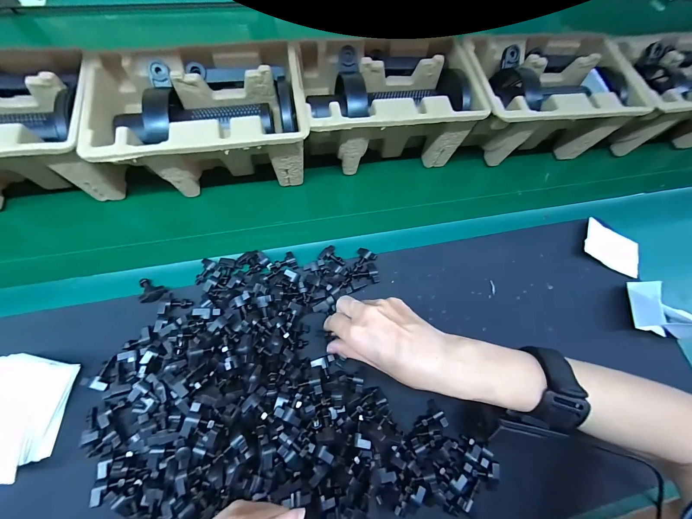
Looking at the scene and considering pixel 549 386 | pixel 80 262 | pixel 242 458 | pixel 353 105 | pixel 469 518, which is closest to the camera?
pixel 549 386

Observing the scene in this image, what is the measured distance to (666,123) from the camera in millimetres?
423

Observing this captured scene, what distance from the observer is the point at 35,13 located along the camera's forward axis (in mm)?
498

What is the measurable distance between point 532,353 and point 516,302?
0.426 ft

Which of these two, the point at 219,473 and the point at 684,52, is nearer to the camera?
the point at 219,473

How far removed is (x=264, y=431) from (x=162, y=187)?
1.088 ft

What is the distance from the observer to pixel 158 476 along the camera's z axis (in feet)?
0.862

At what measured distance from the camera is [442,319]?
34.9 cm

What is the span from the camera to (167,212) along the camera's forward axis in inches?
15.54

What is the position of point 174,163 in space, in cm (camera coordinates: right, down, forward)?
(-19.2, -10.8, 32.6)

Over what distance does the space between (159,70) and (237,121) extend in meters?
0.123

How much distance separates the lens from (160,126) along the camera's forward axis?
1.031ft

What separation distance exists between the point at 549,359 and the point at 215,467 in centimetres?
29.3

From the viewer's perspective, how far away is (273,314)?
1.029 ft

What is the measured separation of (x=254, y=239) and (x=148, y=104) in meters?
0.253

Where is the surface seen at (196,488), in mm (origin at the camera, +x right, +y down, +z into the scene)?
(-128, 195, 249)

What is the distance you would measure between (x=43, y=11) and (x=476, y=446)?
0.914m

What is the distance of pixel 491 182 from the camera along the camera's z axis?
0.452m

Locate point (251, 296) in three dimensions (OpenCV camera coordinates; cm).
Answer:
(-10.2, 4.0, 31.4)

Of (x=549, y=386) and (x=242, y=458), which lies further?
(x=242, y=458)

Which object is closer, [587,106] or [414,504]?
[414,504]

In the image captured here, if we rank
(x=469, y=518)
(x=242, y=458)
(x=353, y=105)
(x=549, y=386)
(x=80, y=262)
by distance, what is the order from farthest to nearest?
1. (x=80, y=262)
2. (x=353, y=105)
3. (x=469, y=518)
4. (x=242, y=458)
5. (x=549, y=386)

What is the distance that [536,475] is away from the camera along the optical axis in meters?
0.349
